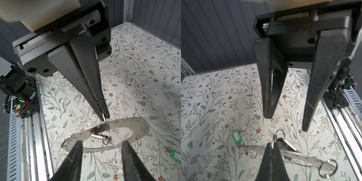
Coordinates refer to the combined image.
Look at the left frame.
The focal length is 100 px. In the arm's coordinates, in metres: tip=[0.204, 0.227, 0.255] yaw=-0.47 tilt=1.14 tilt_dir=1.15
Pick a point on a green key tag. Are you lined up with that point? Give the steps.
Green key tag: pixel (179, 157)
Where the gripper would land if lowered straight down: (110, 164)
Offset right in the image ≈ 0.189 m
Offset up in the image ≈ 0.012 m
Image right, in the arm's axes = (cos(yaw), sin(yaw)) = (cos(-0.47), sin(-0.47)) = (0.892, -0.453)
Image up, in the arm's axes = (-sin(yaw), cos(yaw)) = (0.453, 0.892)
Move = offset right × image right + offset up × image up = 0.189 × (0.892, -0.453) + 0.012 × (0.453, 0.892) = (0.174, -0.075) m
Target = tip + move = (0.204, 0.227) + (0.174, -0.075) = (0.378, 0.152) m
Distance to move = √(0.174² + (-0.075)²) = 0.189 m
Lined up (within 0.02 m)? 0.189 ≥ 0.02, so no
